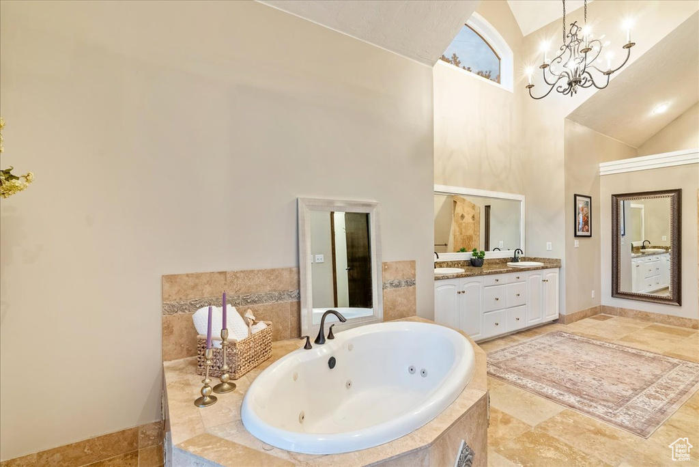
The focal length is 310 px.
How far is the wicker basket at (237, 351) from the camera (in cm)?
154.6
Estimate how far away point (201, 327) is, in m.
1.573
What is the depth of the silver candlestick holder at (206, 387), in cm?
126.7
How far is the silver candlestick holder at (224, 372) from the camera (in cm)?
138.9
